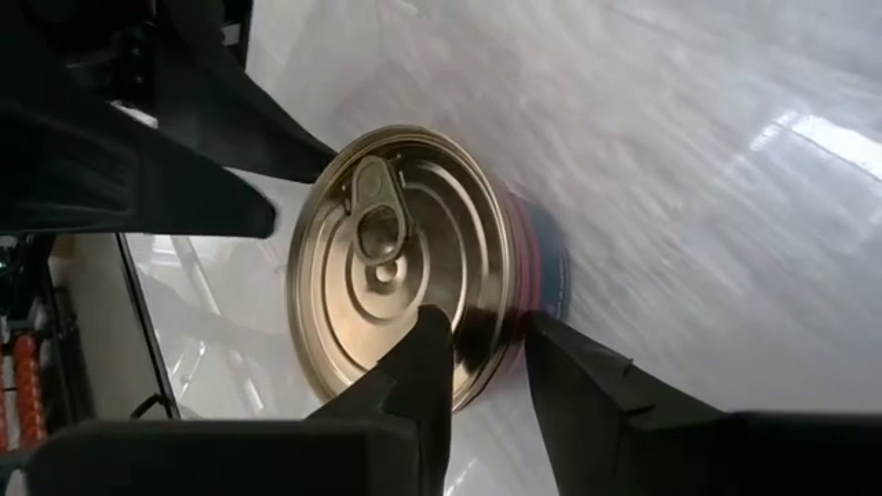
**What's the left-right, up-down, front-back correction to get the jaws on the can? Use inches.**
Left by 0.7 inches / up by 0.6 inches / forward by 0.9 inches

